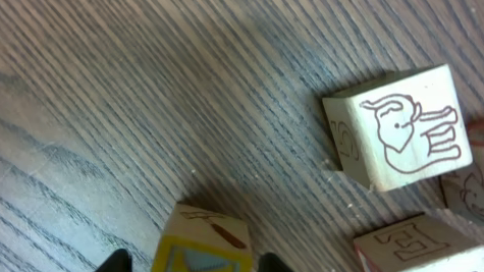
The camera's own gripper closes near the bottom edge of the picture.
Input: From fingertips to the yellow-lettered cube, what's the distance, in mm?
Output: 7 mm
